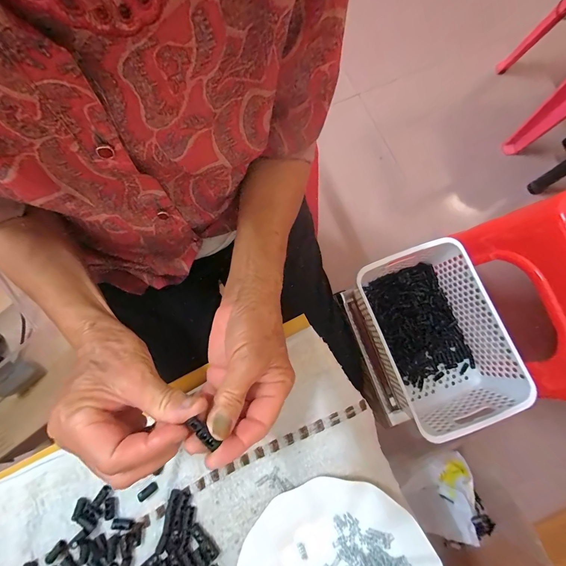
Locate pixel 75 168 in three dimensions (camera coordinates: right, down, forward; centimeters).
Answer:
(-16.3, -8.9, 22.9)

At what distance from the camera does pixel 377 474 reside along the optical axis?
0.990 ft

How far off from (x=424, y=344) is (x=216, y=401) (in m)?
0.506

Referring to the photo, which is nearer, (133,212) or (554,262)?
(133,212)

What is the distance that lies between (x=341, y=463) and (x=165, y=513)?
0.610 feet

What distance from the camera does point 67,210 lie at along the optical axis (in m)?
0.243

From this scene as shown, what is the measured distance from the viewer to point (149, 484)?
0.301 meters

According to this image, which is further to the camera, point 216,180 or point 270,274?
point 216,180

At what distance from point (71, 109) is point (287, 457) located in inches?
13.55

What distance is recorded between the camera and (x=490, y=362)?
55.0 cm

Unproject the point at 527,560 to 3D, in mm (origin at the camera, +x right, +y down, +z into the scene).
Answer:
(535, 608, 638)

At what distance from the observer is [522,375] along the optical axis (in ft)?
1.632

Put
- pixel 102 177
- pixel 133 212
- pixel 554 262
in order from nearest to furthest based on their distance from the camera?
pixel 102 177 < pixel 133 212 < pixel 554 262

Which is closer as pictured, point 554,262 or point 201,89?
point 201,89

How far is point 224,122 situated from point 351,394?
0.294 meters

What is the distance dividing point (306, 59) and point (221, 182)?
13.9 cm

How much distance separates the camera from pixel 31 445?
69.4 centimetres

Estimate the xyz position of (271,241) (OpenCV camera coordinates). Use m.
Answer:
(-0.012, -0.042, 0.295)

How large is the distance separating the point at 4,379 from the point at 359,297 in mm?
726

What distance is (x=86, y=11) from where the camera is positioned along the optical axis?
5.28 inches

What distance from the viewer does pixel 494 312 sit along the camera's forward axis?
507 mm

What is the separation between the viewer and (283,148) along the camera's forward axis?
315 millimetres

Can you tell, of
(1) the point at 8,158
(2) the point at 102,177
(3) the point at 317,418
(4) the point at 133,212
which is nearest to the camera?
(1) the point at 8,158
